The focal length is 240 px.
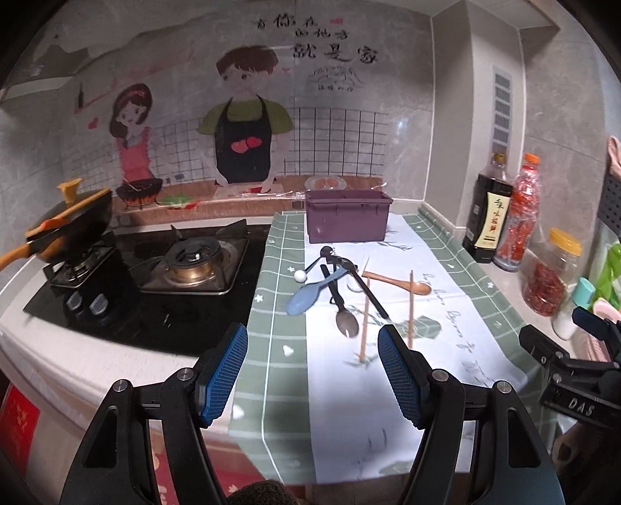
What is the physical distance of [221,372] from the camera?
78 millimetres

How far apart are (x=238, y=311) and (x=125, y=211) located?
68.6 cm

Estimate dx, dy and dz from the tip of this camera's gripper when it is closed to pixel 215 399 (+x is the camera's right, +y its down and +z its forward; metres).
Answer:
(-0.034, 0.014, -0.061)

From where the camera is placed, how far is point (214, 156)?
23.50 inches

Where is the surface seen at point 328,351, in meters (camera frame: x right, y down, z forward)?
(0.023, 0.115, 0.297)

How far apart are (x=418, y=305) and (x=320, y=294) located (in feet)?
0.551

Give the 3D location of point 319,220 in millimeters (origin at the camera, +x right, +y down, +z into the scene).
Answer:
(17, -91, 515)

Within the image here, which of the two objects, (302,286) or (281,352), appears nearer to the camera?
(281,352)

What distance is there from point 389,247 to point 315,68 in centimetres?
50.7

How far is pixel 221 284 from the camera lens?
1.299 feet

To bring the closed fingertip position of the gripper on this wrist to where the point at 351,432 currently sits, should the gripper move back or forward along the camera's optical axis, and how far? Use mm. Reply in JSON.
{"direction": "forward", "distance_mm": 70}

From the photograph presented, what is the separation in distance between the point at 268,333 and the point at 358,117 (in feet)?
1.894

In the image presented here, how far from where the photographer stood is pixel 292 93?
51.5 cm

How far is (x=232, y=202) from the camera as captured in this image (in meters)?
0.664

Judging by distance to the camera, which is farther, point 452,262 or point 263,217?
point 263,217

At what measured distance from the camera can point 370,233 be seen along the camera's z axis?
54.3cm

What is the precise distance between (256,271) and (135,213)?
58.2cm

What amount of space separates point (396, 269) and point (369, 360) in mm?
226

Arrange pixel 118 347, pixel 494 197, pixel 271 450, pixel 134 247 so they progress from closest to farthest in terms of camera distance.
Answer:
pixel 271 450 → pixel 118 347 → pixel 494 197 → pixel 134 247

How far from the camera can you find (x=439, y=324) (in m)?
0.330

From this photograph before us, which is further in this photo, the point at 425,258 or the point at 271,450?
the point at 425,258

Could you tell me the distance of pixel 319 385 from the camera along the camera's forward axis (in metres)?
0.253

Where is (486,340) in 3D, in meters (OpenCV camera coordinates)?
(0.276, 0.122, 0.289)

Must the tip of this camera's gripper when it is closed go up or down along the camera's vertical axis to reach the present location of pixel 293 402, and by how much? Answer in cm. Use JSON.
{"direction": "down", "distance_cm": 11.9}

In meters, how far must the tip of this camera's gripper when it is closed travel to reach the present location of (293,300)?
0.235

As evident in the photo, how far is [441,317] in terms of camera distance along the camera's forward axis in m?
0.342

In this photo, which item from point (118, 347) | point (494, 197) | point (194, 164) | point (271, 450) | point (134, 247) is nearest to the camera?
point (271, 450)
